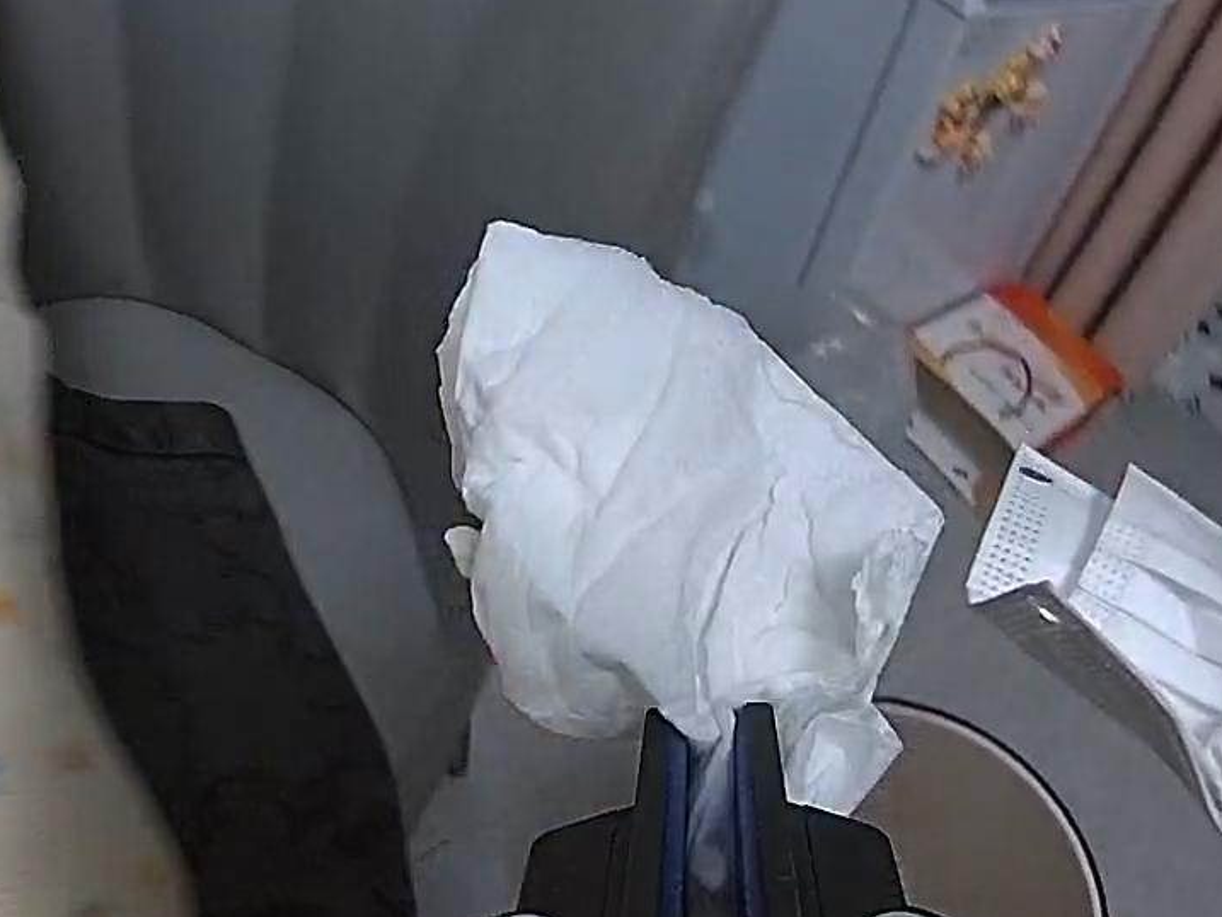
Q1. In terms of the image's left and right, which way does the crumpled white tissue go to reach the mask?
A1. right

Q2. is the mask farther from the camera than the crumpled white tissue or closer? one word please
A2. farther

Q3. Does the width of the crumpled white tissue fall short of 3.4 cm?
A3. no

